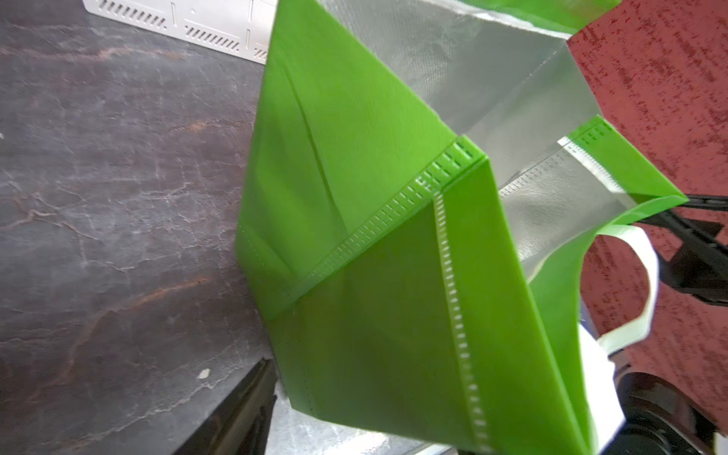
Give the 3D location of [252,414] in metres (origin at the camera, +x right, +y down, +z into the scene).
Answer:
(-0.032, 0.053, 0.076)

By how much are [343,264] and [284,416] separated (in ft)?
0.65

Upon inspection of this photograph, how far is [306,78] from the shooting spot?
86mm

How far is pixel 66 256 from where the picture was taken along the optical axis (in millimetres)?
204

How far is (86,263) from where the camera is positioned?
20.8 centimetres

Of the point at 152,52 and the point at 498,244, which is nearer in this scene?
the point at 498,244

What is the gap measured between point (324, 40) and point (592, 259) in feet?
2.52

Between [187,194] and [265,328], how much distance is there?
152 mm

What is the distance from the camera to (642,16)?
1.739 feet

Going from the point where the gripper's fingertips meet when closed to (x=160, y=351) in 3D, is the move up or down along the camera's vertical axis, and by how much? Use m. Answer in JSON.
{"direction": "down", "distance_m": 0.046}

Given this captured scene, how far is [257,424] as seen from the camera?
81mm

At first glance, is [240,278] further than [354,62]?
Yes

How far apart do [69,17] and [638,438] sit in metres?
0.74

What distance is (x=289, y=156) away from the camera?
108 millimetres

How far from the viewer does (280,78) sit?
9.3cm

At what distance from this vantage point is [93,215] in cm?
22.2

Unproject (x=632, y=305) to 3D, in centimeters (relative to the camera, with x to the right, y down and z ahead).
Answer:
(57.5, 15.7, 53.8)

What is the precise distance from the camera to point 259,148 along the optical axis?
12.2 cm

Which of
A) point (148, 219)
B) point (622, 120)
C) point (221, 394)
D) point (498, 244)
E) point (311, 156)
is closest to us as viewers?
point (498, 244)

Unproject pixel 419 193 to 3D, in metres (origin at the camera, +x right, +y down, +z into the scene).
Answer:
(0.017, -0.009, 0.076)

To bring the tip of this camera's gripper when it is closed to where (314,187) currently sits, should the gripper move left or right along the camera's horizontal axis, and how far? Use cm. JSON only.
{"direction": "left", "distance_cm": 1.9}

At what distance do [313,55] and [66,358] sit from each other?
265mm

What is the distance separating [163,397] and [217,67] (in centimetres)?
35.2

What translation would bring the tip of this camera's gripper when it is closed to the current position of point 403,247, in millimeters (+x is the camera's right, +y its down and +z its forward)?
(13, -44, -13)

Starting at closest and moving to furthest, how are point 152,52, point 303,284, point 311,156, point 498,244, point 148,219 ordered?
1. point 498,244
2. point 311,156
3. point 303,284
4. point 148,219
5. point 152,52

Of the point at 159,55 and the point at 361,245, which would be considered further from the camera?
the point at 159,55

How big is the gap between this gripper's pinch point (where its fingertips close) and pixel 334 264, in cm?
4.2
